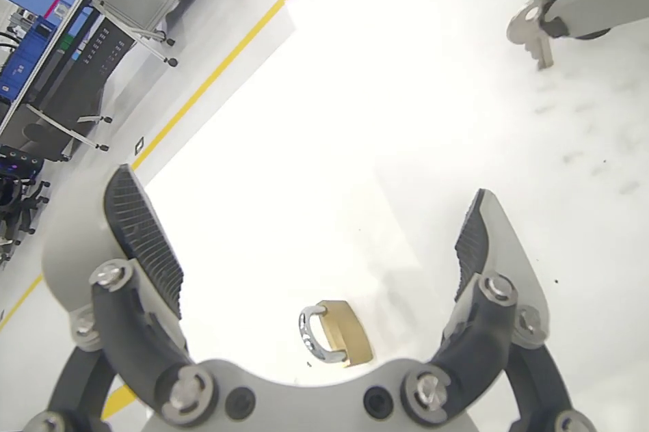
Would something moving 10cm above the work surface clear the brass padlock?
Yes

